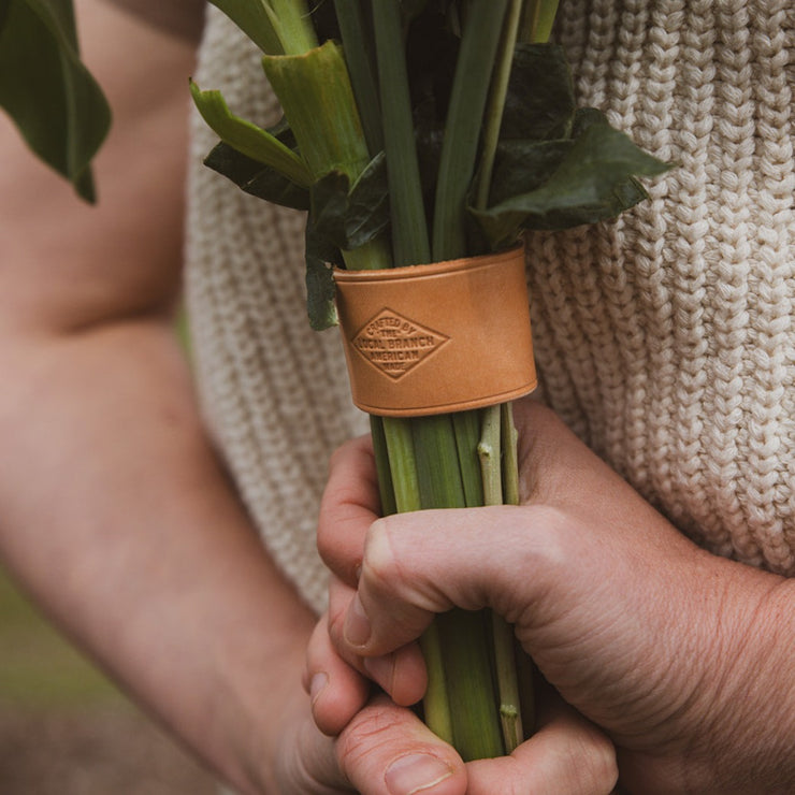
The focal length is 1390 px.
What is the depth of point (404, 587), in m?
0.369
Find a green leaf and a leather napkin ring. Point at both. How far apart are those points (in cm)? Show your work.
Green leaf: at (577, 184), depth ≈ 34.2 cm
Leather napkin ring: at (437, 335), depth ≈ 36.9 cm
Gap across the image ≈ 4.9 cm
Depth gap = 36.9 − 34.2 = 2.7 cm
Distance = √(gap across the image² + depth gap²) = √(4.9² + 2.7²) = 5.6 cm
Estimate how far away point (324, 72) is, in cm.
35.9
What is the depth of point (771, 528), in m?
0.406
